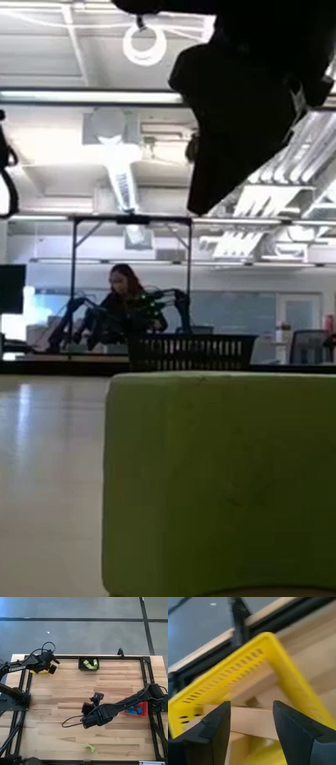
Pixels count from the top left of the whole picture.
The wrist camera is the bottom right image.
Vertical fingertip aim correction toward the yellow bin @ 248,667 (wrist cam):
up
range to the tan block @ 250,722 from gripper tips:
5.1 centimetres
the yellow bin @ 248,667 distance to camera:
17.8 centimetres
